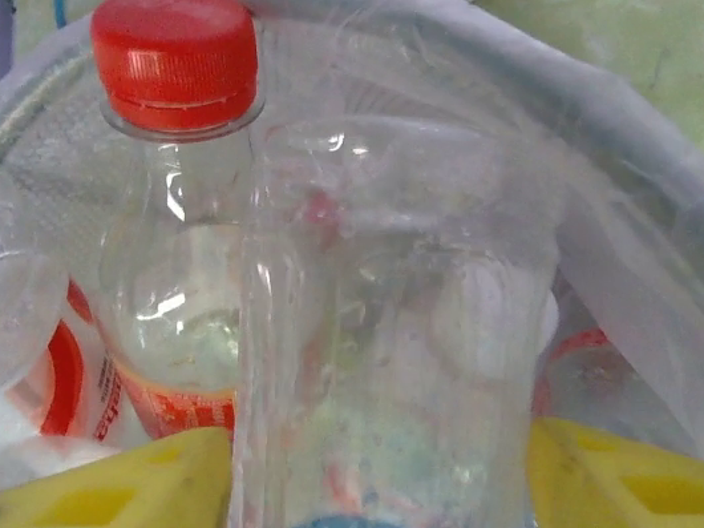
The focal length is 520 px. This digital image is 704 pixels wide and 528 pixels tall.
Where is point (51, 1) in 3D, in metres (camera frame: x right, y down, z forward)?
(-0.384, -0.334, 0.654)

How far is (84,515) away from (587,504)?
69 millimetres

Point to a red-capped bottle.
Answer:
(176, 52)

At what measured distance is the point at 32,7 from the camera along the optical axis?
676 millimetres

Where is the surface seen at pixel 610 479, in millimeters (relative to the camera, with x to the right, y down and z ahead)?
(34, 28, 67)

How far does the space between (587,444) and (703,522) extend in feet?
0.07

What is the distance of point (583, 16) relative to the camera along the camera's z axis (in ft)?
1.08

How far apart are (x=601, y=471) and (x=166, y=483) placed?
0.06 meters

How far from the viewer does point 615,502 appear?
0.204 feet

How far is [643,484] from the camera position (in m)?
0.07

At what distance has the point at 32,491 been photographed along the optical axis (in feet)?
0.23

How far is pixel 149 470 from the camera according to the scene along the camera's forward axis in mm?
76

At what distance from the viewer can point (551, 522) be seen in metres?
0.08

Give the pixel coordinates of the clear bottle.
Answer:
(392,365)

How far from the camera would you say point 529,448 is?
0.09 metres
